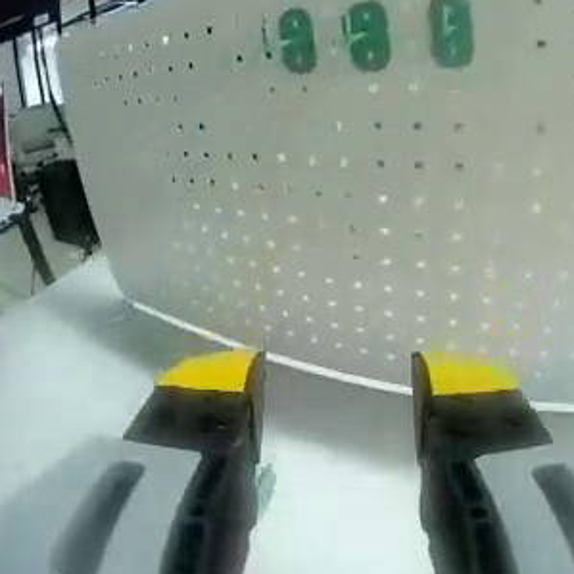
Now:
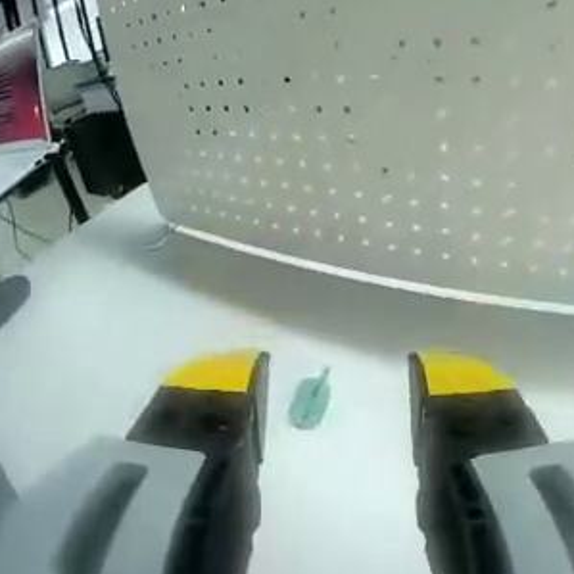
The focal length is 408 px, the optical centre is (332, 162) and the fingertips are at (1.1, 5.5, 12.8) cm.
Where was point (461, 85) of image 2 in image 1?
[410, 190]
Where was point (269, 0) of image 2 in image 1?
[218, 108]
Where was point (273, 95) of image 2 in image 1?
[224, 193]
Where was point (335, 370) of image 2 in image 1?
[280, 460]
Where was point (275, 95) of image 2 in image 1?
[226, 193]
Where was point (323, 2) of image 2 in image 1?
[270, 116]
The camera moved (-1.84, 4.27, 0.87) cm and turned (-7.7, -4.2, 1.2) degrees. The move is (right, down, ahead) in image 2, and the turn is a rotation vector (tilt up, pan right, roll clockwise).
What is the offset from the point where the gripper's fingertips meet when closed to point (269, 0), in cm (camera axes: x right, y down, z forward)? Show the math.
Match in image 1: (218, 108)
Lens distortion: too large to triangulate
Depth ≈ 30.3 cm
Right of the camera ≈ -5.0 cm
Down from the camera ≈ -12.9 cm
From the fingertips = (right, down, depth) − fingertips = (-5.0, -12.9, 30.3) − (1.1, 5.5, 12.8) = (-6.1, -18.4, 17.5) cm
Between the fingers? no
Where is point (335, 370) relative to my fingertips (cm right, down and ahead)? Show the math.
Match in image 1: (280, 460)
Lens distortion: too large to triangulate
Depth ≈ 30.0 cm
Right of the camera ≈ 0.2 cm
Down from the camera ≈ 16.9 cm
From the fingertips = (right, down, depth) − fingertips = (0.2, 16.9, 30.0) − (1.1, 5.5, 12.8) = (-0.9, 11.4, 17.2) cm
Between the fingers? no
